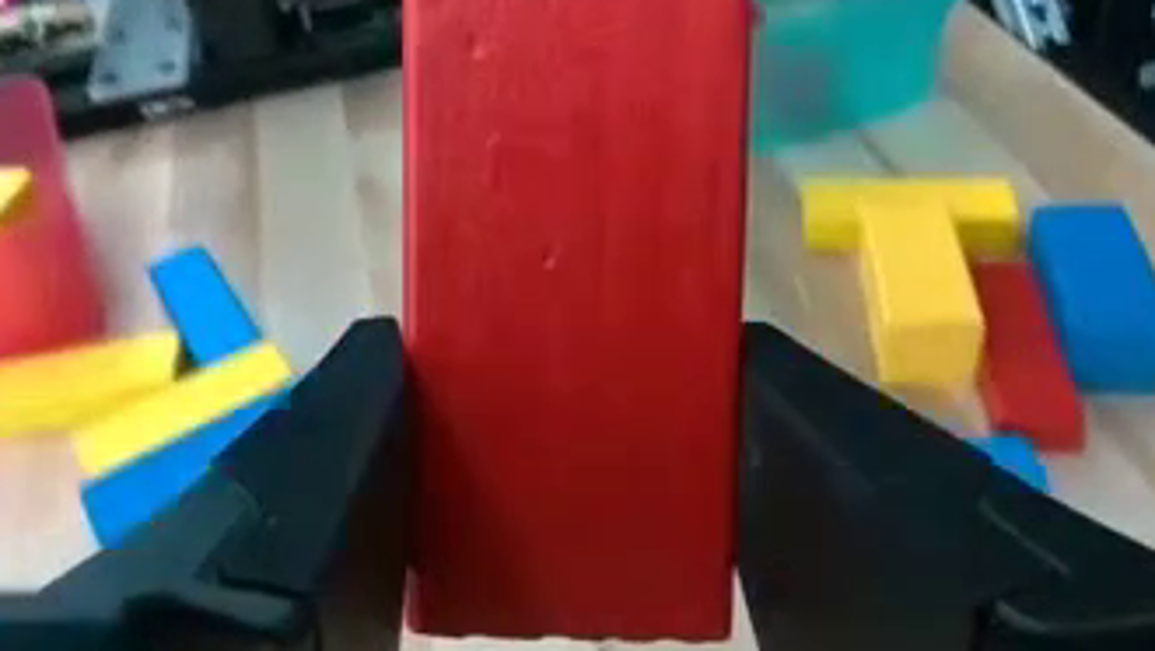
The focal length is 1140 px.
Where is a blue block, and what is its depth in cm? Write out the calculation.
Location: (1107, 299)
Endpoints: (1075, 204), (1138, 393)
Span in the image = sqrt((1138 - 1075)**2 + (393 - 204)**2) = 199 px
Physical span ~ 6.6 cm
Distance from the camera = focal length * physical span / span in the image = 1140 * 6.6 / 199 = 37.8 cm
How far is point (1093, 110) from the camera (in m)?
0.475
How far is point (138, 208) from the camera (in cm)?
52.6
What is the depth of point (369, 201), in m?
0.503
